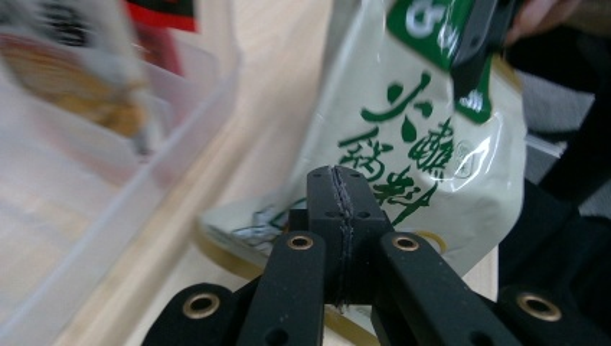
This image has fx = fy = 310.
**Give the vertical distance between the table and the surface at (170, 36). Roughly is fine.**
Measured up from the table, the surface at (170, 36) is at 0.07 m.

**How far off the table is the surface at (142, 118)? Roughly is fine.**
Measured up from the table, the surface at (142, 118) is at 0.06 m.

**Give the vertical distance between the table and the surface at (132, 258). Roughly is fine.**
The surface at (132, 258) is 0.00 m above the table.

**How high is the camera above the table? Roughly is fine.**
The lens's height over the table is 0.19 m.

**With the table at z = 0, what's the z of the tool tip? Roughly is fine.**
The tool tip's height over the table is 0.09 m.

